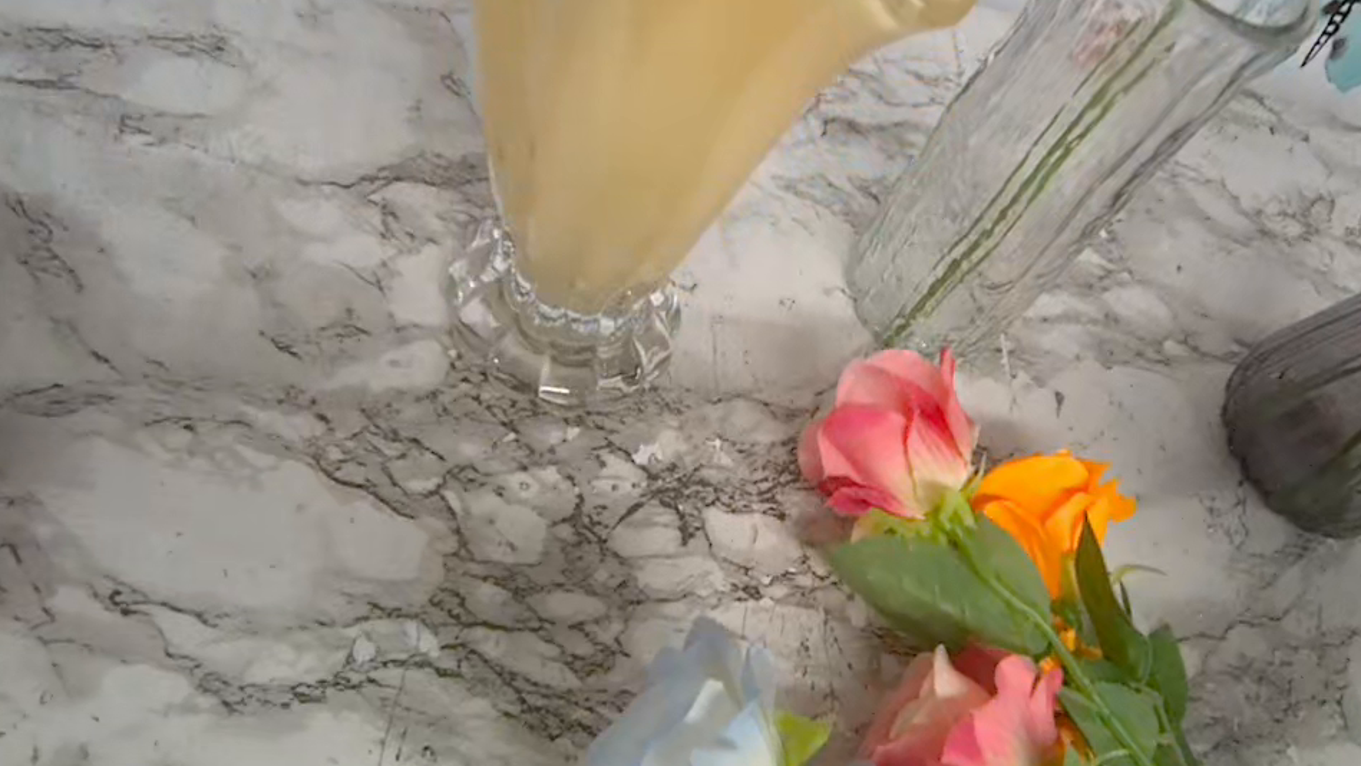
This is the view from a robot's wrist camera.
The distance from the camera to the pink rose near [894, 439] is 33 centimetres.
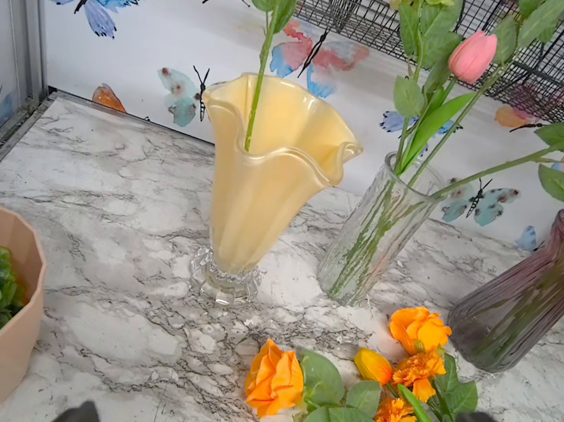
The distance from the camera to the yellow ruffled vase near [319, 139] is 38 centimetres.
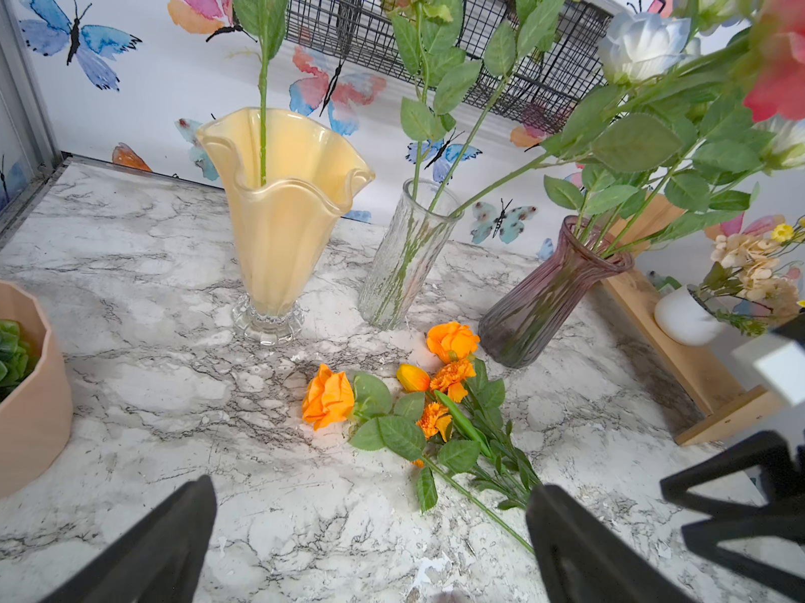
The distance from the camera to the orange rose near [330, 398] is 36 centimetres.
